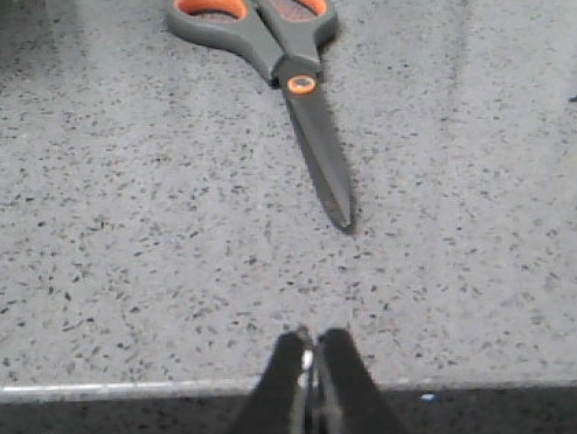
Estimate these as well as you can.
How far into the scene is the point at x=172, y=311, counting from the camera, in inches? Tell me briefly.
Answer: About 7.2 inches from the camera.
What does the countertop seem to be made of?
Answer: speckled stone
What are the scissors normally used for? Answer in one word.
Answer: cutting
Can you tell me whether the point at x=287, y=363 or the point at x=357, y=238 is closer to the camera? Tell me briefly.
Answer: I'd say the point at x=287, y=363.
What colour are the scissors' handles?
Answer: grey and orange
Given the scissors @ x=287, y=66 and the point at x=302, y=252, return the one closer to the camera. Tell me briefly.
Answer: I'd say the point at x=302, y=252.
